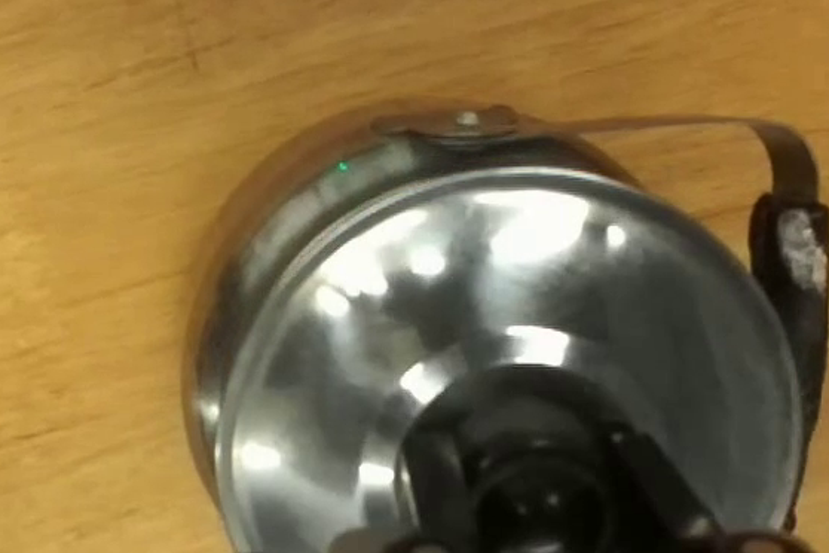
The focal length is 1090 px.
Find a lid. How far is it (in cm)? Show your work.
Position in the image: (501, 266)
Endpoints: (225, 380), (782, 333)
Span in pixels = √((782 − 225)² + (380 − 333)²) = 559 px
Physical span ≈ 9.2 cm
Distance = focal length × physical span ÷ span in pixels = 1090 × 9.2 ÷ 559 = 17.9 cm
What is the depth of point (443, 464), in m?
0.15
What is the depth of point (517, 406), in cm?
16.8
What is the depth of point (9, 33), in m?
0.24
